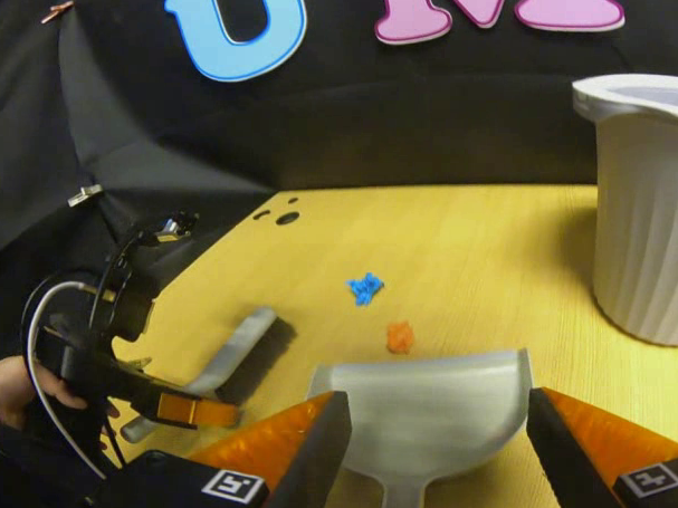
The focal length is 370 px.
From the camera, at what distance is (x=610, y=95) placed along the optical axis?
160 millimetres

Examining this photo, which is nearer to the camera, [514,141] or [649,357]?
[649,357]

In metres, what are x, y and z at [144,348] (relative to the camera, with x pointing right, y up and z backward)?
(-0.327, -0.170, -0.502)

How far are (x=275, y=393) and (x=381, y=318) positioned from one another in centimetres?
15.6

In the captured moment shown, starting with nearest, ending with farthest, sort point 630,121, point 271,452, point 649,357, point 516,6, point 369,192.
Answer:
point 271,452 → point 630,121 → point 649,357 → point 516,6 → point 369,192

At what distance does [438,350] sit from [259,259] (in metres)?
0.376

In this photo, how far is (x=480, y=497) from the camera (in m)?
0.193

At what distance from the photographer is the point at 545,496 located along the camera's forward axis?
171mm

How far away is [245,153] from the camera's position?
0.744m

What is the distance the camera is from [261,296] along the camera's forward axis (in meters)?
0.518

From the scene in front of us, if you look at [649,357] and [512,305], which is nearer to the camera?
[649,357]

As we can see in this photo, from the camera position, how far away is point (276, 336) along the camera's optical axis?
43.4 centimetres

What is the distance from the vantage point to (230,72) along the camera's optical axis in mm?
583

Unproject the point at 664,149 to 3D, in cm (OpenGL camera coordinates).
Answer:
(19.2, 7.5, -14.1)

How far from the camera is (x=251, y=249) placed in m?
0.655

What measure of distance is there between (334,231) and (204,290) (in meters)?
0.255

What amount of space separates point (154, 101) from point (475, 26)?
0.726m

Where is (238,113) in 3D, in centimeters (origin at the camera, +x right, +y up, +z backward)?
(-22.3, 31.6, -66.5)

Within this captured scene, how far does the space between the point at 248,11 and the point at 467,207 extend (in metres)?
0.562

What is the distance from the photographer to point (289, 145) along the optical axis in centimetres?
68.5

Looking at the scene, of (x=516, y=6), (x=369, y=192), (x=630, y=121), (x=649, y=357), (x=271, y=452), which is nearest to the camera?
(x=271, y=452)

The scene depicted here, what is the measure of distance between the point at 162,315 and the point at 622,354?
0.656 m
